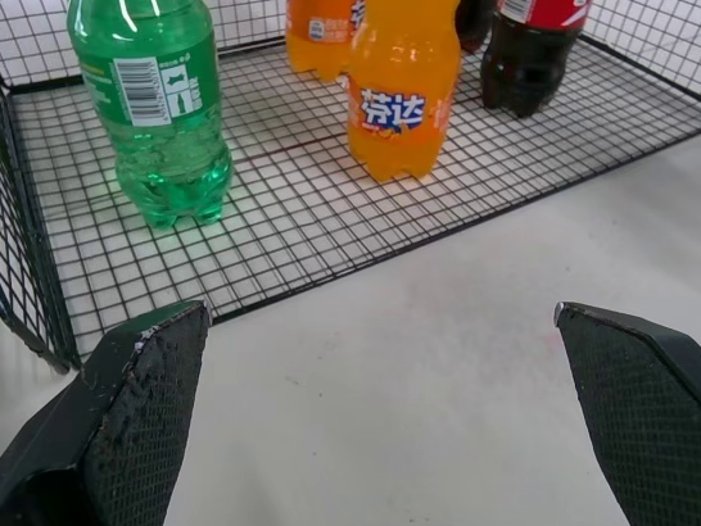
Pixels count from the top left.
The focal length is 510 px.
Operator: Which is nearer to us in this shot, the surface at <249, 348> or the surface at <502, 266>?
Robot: the surface at <249, 348>
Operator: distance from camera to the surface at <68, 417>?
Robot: 6.0 centimeters
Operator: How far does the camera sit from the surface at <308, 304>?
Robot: 23.9 centimeters
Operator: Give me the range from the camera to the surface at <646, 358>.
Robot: 7.4 centimeters
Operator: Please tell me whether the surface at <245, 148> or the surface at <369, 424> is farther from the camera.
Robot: the surface at <245, 148>
